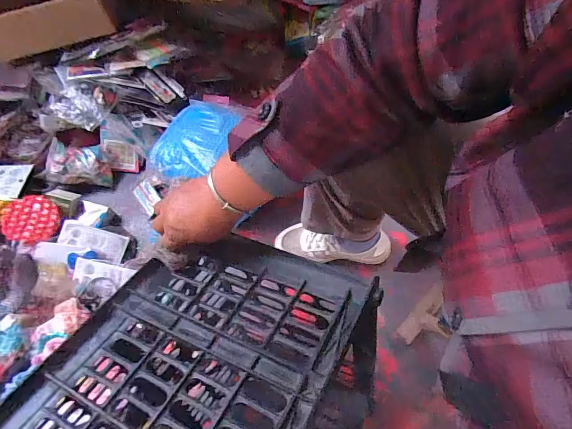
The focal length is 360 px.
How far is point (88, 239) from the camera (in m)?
0.745
